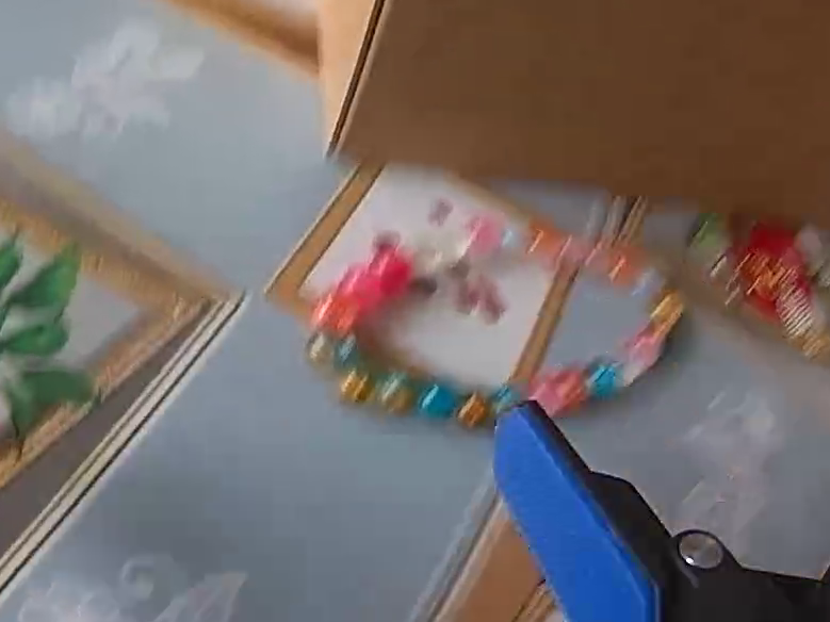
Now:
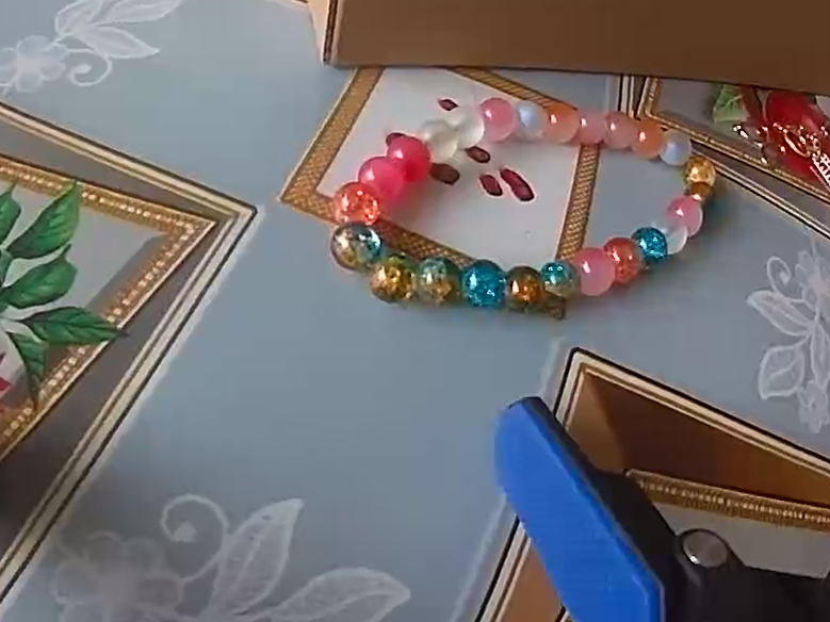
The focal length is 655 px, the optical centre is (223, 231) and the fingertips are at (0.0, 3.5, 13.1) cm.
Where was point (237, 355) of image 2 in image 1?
[207, 435]
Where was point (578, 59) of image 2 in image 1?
[575, 172]
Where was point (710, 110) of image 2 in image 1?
[692, 238]
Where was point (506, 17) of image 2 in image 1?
[512, 133]
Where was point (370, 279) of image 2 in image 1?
[335, 386]
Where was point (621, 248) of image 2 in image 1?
[574, 377]
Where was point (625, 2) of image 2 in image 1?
[630, 135]
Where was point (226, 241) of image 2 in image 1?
[212, 324]
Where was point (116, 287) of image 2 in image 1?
[106, 352]
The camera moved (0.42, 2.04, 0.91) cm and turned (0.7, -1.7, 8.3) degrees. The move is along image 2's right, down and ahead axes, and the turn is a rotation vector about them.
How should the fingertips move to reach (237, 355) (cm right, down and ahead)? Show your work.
Match in image 1: (207, 435)
Lens distortion: small
Without the rotation = (207, 435) rotated by (-0.7, 1.7, -8.3) degrees = (257, 443)
Shift in y = 443 − 355 = 88 px
Pixels from centre = 443 − 231 = 212 px
Depth = (focal length × move down − pixels from centre × move ahead) / shift = (655 × 2.04 − 212 × 0.91) / 88 = (1336.2 − 192.92) / 88 = 1143.28 / 88 = 13.0 cm
Right of the camera = (x − centre x) × depth / focal length = (237 − 223) × 13.0 / 655 = 0.3 cm
Down from the camera = (y − centre y) × depth / focal length = (355 − 231) × 13.0 / 655 = 2.5 cm
Offset = (right, down, depth) − fingertips = (0.3, 2.5, 13.0) − (0.0, 3.5, 13.1) = (0.3, -1.0, -0.1) cm
Between the fingers? yes
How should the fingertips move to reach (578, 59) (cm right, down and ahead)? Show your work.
Match in image 1: (575, 172)
Lens distortion: too large to triangulate
Estimated depth ≈ 16.0 cm
Right of the camera ≈ 10.0 cm
Down from the camera ≈ -4.8 cm
Offset = (right, down, depth) − fingertips = (10.0, -4.8, 16.0) − (0.0, 3.5, 13.1) = (10.0, -8.3, 2.9) cm
Between the fingers? no
